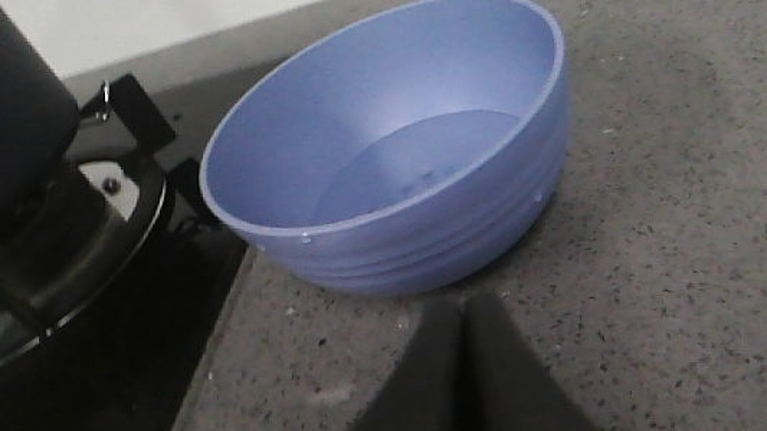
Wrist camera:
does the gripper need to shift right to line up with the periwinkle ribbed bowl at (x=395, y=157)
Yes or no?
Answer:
no
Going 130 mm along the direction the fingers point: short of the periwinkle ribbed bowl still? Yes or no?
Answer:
yes
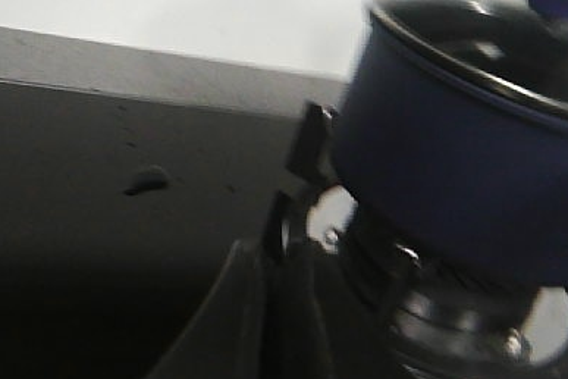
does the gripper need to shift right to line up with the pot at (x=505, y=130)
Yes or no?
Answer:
yes
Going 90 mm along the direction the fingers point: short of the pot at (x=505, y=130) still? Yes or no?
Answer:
yes
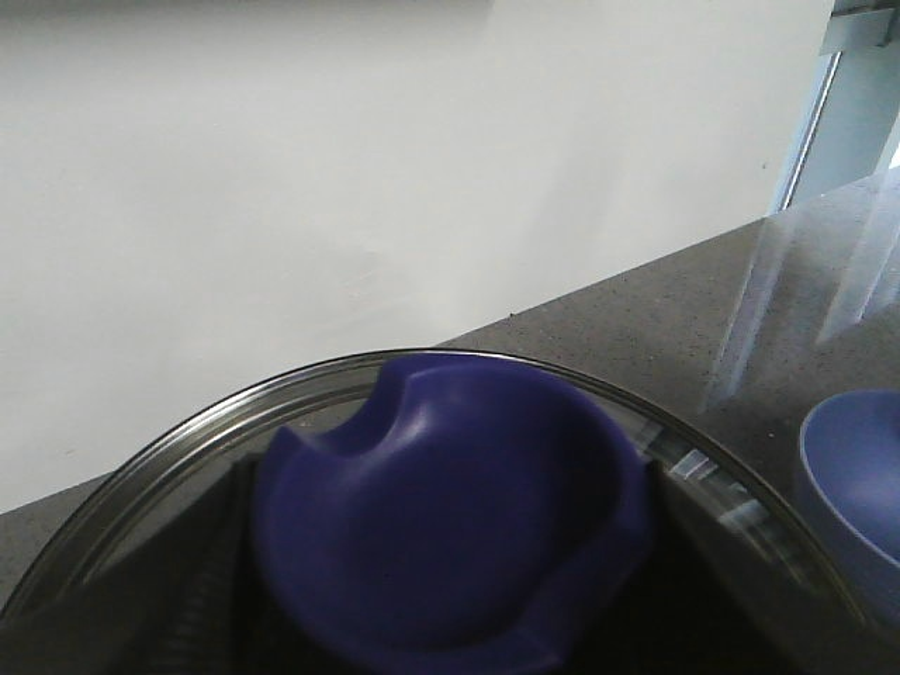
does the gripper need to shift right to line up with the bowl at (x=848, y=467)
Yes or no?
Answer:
yes
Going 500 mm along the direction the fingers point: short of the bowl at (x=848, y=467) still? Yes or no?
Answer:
no
